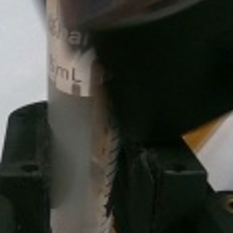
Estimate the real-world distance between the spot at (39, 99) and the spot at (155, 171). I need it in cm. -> 26 cm
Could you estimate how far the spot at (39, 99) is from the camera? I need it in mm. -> 329 mm
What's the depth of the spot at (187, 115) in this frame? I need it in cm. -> 10 cm
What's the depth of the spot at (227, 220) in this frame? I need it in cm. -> 7 cm
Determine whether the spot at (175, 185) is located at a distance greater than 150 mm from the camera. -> no
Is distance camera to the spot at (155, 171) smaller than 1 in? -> no
